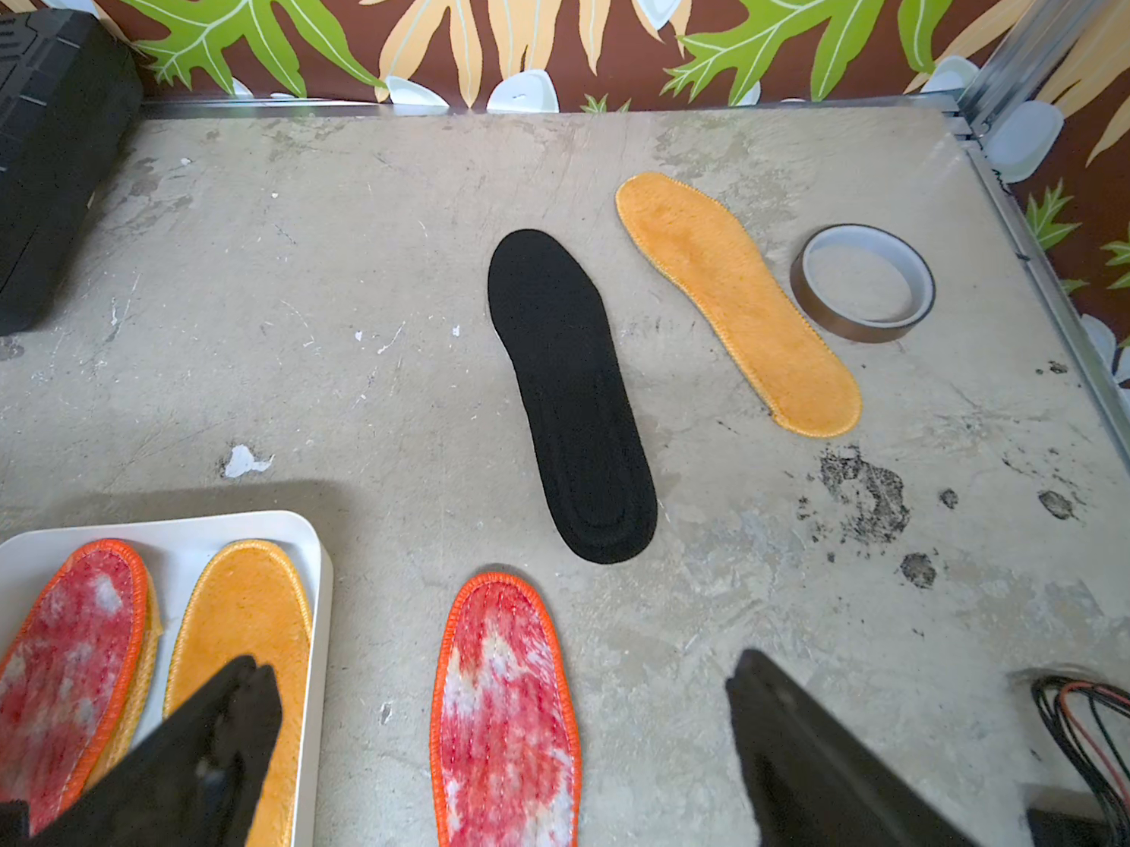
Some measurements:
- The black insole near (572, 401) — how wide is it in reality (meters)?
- 0.067 m.
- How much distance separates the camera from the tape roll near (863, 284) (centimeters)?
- 36.7 cm.
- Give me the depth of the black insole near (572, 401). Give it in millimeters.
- 332 mm.
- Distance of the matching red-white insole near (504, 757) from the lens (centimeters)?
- 25.1 cm.
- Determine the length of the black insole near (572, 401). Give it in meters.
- 0.237 m.
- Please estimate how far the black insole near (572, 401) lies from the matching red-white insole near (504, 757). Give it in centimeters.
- 18.6 cm.
